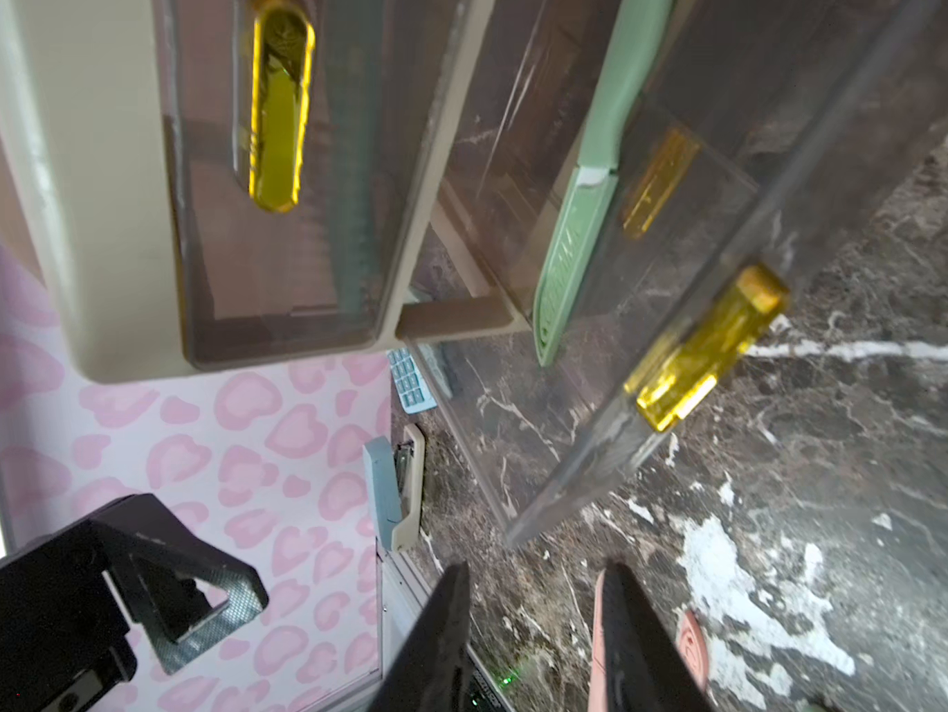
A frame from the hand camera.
Question: Suppose this picture is shown in a mirrored, selfie-style preview. Does the teal strip at (353, 127) appear on the right or left side of the sage green fruit knife at (597, 127)?
Answer: right

Question: If a sideways scanning beam hits the teal strip at (353, 127) after the sage green fruit knife at (597, 127), is it travelling toward the left or right?
Answer: left

